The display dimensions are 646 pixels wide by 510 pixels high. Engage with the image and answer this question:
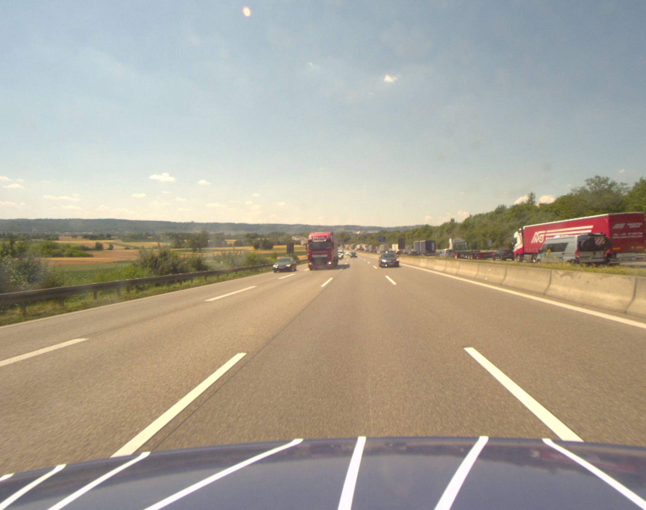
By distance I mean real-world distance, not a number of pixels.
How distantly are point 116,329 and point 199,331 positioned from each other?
2479 millimetres

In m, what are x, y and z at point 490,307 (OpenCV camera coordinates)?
(4.81, 1.51, 9.79)

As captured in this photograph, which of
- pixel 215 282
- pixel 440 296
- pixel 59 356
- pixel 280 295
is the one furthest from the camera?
pixel 215 282

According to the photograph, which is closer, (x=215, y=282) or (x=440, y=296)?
(x=440, y=296)

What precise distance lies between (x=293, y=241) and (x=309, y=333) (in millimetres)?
57397

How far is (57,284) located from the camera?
1680 centimetres

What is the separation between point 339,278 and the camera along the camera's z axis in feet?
77.3

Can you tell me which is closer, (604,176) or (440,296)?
(440,296)

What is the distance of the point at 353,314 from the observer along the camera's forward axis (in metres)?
9.74

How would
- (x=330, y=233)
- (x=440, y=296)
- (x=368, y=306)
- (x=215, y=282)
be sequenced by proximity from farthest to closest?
(x=330, y=233)
(x=215, y=282)
(x=440, y=296)
(x=368, y=306)

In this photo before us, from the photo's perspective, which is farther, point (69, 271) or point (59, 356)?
point (69, 271)

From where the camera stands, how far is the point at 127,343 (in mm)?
7900

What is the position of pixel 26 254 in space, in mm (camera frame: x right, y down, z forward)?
(-12576, 1, 17047)

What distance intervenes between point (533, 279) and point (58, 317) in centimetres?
1550

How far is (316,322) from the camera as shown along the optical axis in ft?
29.7

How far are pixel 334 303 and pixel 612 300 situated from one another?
7.89 metres

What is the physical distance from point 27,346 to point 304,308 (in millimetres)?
6381

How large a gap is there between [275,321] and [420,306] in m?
4.23

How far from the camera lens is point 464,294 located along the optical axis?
41.8ft

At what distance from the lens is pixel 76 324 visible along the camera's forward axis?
10702mm

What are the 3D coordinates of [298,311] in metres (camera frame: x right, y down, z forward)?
(-0.66, 1.70, 10.97)

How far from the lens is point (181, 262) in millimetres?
29300

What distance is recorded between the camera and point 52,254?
54.9 feet
